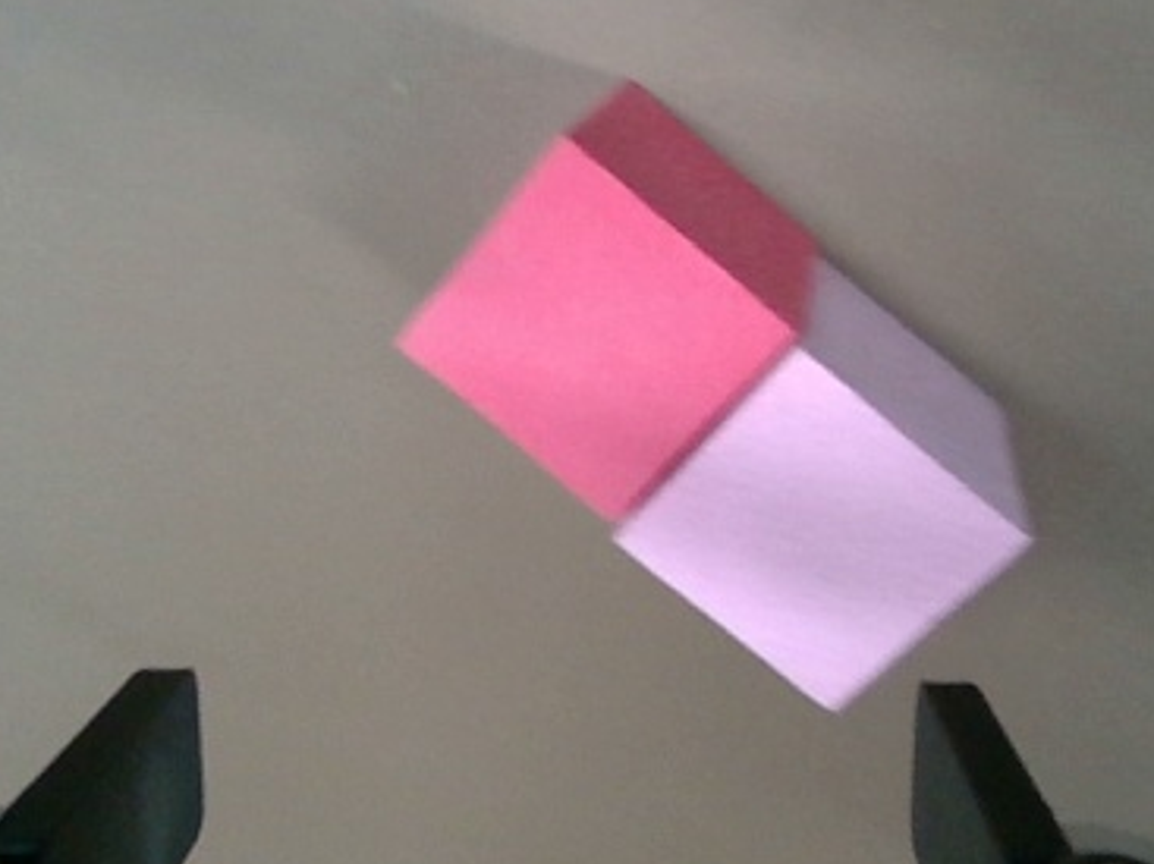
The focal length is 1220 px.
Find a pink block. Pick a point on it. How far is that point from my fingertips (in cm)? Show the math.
Where the fingertips would meet: at (559, 744), depth ≈ 16.4 cm
Pink block: at (847, 507), depth ≈ 24.3 cm
Forward = object depth − fingertip depth = 24.3 − 16.4 = 7.9 cm
Right of the fingertips ≈ 5.2 cm
Down from the fingertips ≈ -1.8 cm
Total distance = √(forward² + right² + down²) = √(7.9² + 5.2² + (-1.8)²) = 9.6 cm
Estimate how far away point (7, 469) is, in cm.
35.8
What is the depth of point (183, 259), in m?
0.32
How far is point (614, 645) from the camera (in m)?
0.34
